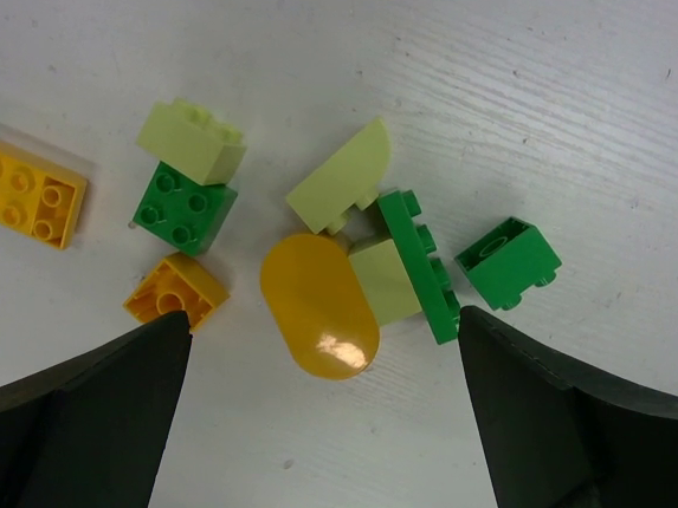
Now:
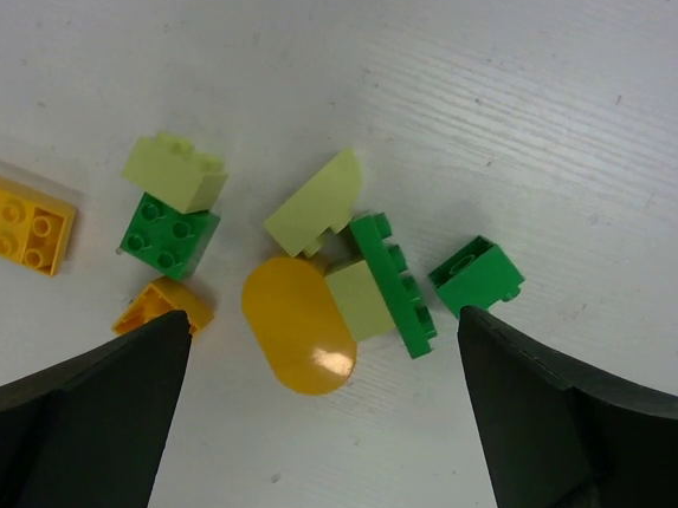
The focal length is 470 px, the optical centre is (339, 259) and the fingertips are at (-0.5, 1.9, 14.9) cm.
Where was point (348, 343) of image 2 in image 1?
[371, 326]
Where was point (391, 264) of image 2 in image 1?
[419, 244]
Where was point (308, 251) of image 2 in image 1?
[331, 228]
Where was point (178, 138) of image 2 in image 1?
[195, 106]
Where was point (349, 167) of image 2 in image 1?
[377, 140]
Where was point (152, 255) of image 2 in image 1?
[166, 229]
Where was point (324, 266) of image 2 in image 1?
[348, 244]
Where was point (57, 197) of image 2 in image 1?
[68, 167]
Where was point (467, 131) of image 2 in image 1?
[503, 105]
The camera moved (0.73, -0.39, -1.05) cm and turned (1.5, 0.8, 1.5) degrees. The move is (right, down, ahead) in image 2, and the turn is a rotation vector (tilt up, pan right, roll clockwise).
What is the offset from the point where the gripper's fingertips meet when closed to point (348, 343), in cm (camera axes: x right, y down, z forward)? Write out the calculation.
Same point in image 1: (371, 326)
Lens distortion: small
With the camera's turn undone = (371, 326) rotated by (-1.5, -0.8, -1.5) degrees = (366, 338)
Shift in x = 366 - 348 = 18 px
Pixels from centre = 366 - 339 = 27 px
Depth = (focal length · move right - pixels from centre · move ahead) / shift = (470 · 0.73 - 27 · (-1.05)) / 18 = (343.1 - (-28.35)) / 18 = 371.45 / 18 = 20.6 cm
Right of the camera = (x - centre x) · depth / focal length = (348 - 339) · 20.6 / 470 = 0.4 cm
Down from the camera = (y - centre y) · depth / focal length = (343 - 259) · 20.6 / 470 = 3.7 cm
From the fingertips = (right, down, depth) - fingertips = (0.4, 3.7, 20.6) - (-0.5, 1.9, 14.9) = (0.9, 1.8, 5.7) cm
Would closing now pinch that exact spot? no
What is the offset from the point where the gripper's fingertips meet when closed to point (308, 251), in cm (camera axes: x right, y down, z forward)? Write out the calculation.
Same point in image 1: (331, 228)
Lens distortion: small
With the camera's turn undone = (331, 228) rotated by (-1.5, -0.8, -1.5) degrees = (324, 241)
Shift in x = 324 - 308 = 16 px
Pixels from centre = 324 - 339 = -15 px
Depth = (focal length · move right - pixels from centre · move ahead) / shift = (470 · 0.73 - (-15) · (-1.05)) / 16 = (343.1 - 15.75) / 16 = 327.35 / 16 = 20.5 cm
Right of the camera = (x - centre x) · depth / focal length = (308 - 339) · 20.5 / 470 = -1.4 cm
Down from the camera = (y - centre y) · depth / focal length = (251 - 259) · 20.5 / 470 = -0.3 cm
From the fingertips = (right, down, depth) - fingertips = (-1.4, -0.3, 20.5) - (-0.5, 1.9, 14.9) = (-0.9, -2.2, 5.6) cm
Would closing now pinch that exact spot? no
